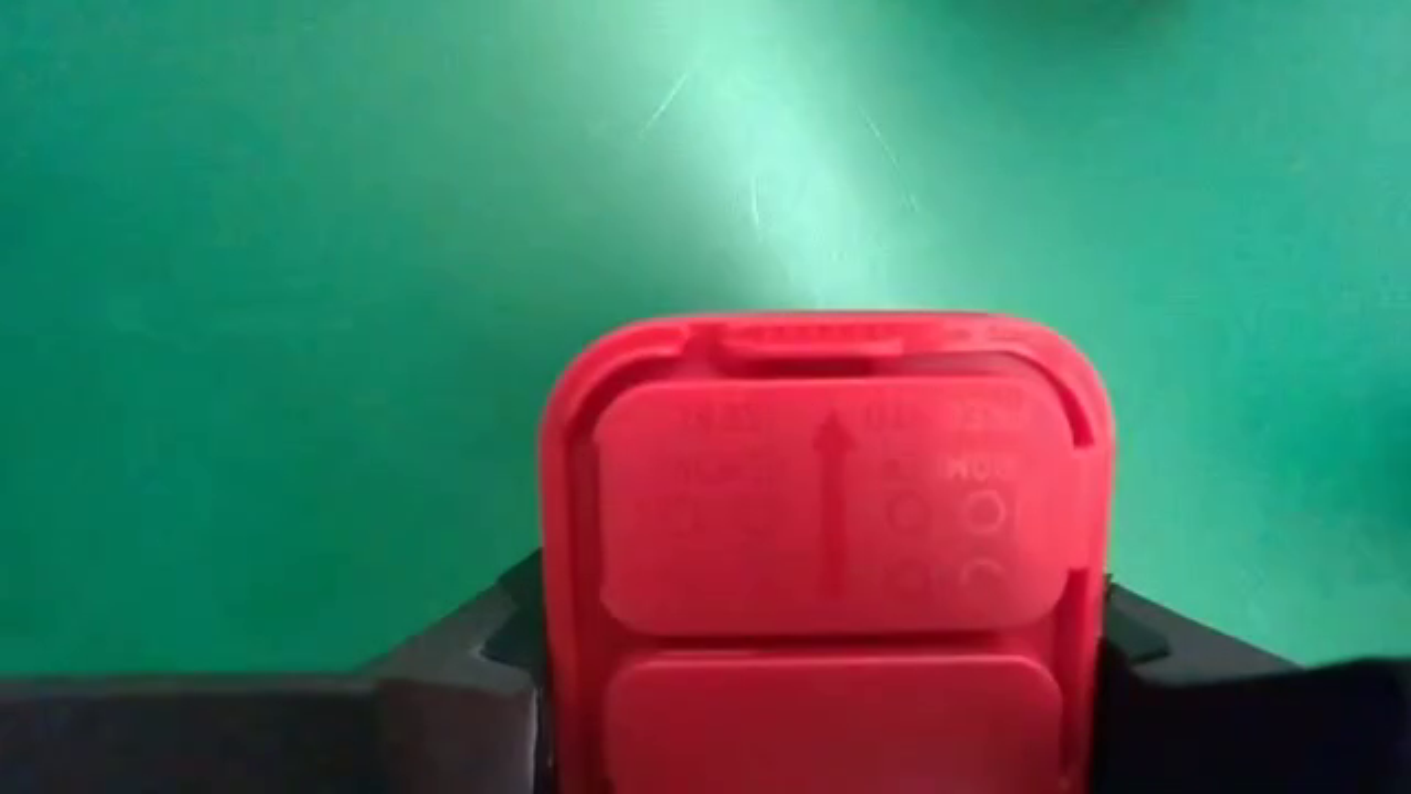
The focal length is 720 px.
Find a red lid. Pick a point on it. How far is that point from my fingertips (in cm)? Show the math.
Where the fingertips would meet: at (785, 523), depth ≈ 10.9 cm
Red lid: at (830, 473), depth ≈ 6.3 cm
Forward = object depth - fingertip depth = 6.3 - 10.9 = -4.6 cm
Right of the fingertips ≈ -0.1 cm
Down from the fingertips ≈ -1.2 cm
Distance = sqrt(forward^2 + right^2 + down^2) = sqrt((-4.6)^2 + (-0.1)^2 + (-1.2)^2) = 4.8 cm
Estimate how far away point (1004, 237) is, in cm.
15.3
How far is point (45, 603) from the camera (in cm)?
16.1
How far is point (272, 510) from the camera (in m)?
0.159
